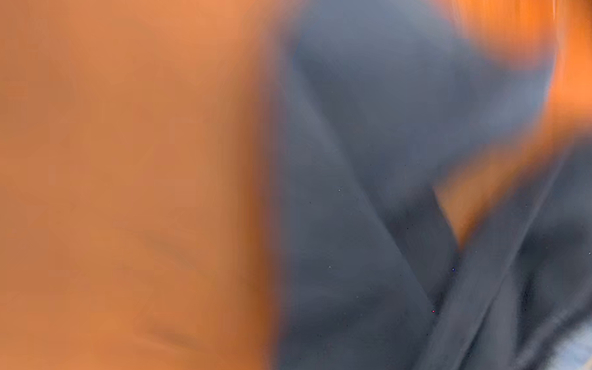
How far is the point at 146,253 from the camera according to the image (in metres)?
0.206

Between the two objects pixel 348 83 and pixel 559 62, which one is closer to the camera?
pixel 348 83

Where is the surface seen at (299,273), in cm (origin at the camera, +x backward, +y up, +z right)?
(-22.0, -4.1, 0.3)

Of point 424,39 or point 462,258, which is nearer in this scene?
point 462,258

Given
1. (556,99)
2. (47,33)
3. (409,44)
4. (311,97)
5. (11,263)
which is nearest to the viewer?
(11,263)

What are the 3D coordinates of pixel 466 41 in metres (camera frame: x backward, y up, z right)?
(-0.278, 0.086, 0.109)

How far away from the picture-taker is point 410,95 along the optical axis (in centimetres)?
25.5

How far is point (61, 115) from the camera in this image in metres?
0.212

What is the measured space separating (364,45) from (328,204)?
0.088 metres

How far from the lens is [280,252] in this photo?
0.719 ft

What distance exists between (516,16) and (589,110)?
0.288 feet

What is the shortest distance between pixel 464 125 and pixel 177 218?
0.165 m

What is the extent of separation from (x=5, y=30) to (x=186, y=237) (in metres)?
0.096

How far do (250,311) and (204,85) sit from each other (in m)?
0.099

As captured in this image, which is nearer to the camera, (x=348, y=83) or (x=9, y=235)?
(x=9, y=235)

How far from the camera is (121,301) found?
0.655 ft

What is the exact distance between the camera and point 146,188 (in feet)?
0.697

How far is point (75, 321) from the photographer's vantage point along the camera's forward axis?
19.5 cm

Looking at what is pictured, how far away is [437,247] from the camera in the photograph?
0.240 metres

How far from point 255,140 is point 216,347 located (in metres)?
0.091

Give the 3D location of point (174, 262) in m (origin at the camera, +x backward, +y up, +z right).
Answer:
(-0.208, -0.032, -0.049)

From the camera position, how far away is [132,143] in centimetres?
21.6

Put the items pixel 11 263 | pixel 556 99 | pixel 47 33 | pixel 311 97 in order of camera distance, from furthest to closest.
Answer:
1. pixel 556 99
2. pixel 311 97
3. pixel 47 33
4. pixel 11 263
